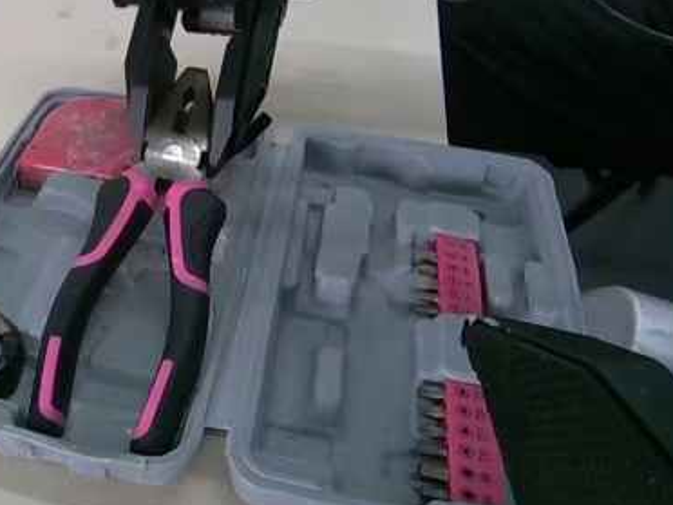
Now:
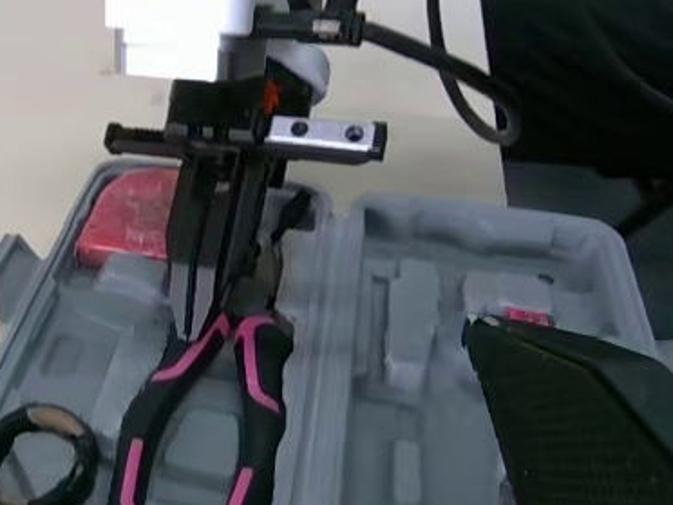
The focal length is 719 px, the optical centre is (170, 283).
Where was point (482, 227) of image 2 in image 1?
[418, 161]
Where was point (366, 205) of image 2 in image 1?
[307, 135]
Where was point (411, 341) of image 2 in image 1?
[341, 259]
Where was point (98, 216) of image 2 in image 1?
[41, 138]
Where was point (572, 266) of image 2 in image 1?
[503, 204]
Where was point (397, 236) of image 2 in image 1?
[337, 170]
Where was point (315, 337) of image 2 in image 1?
[248, 253]
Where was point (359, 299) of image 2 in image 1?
[293, 221]
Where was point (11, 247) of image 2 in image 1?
out of view
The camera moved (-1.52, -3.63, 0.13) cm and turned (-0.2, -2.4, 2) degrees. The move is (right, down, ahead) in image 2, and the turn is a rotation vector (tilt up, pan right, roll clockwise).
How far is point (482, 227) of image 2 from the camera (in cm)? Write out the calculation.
Same point in image 1: (418, 161)
Lens distortion: small
Without the rotation = (418, 161) rotated by (0.2, 2.4, -2) degrees = (448, 147)
Parallax in y = 147 - 227 = -80 px
Pixels from centre = 147 - 283 = -136 px
Depth = (focal length · move down - pixels from centre · move ahead) / parallax = (719 · (-3.63) - (-136) · 0.13) / (-80) = (-2609.97 - (-17.68)) / (-80) = -2592.29 / (-80) = 32.4 cm
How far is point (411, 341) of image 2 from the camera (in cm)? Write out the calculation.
Same point in image 1: (341, 259)
Lens distortion: small
Without the rotation = (341, 259) rotated by (0.2, 2.4, -2) degrees = (372, 250)
Parallax in y = 250 - 341 = -91 px
Pixels from centre = 250 - 283 = -33 px
Depth = (focal length · move down - pixels from centre · move ahead) / parallax = (719 · (-3.63) - (-33) · 0.13) / (-91) = (-2609.97 - (-4.29)) / (-91) = -2605.68 / (-91) = 28.6 cm
